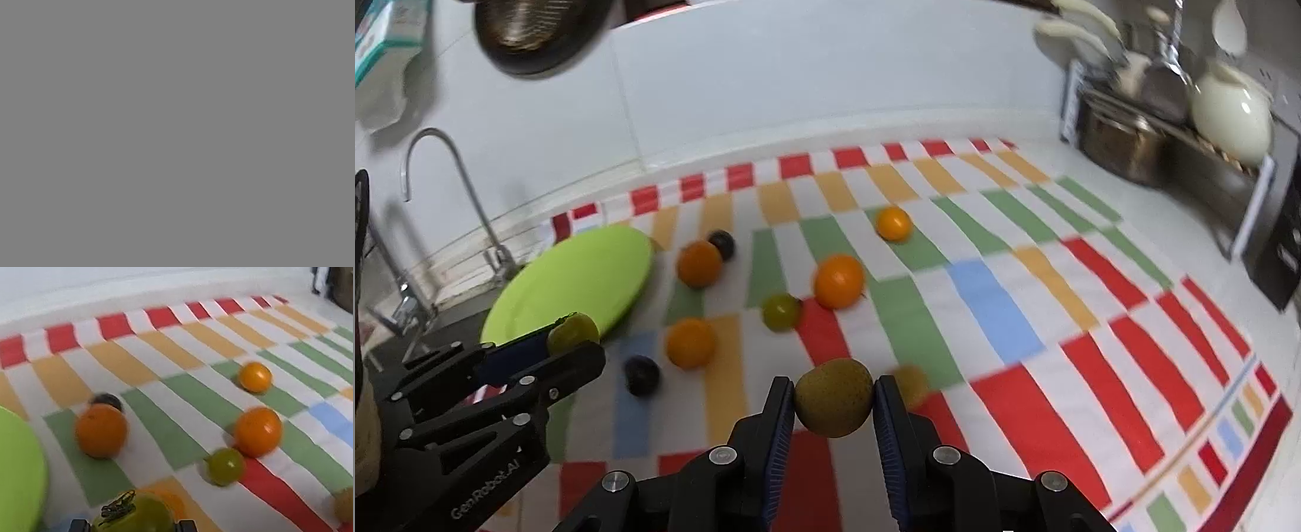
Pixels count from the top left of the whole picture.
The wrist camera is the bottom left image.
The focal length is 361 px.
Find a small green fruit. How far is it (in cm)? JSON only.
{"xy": [226, 466], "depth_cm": 25.0}
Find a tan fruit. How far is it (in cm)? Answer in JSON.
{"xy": [351, 504], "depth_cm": 22.1}
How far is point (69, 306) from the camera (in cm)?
42.7
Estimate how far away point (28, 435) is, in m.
0.271
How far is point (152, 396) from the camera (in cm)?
34.8
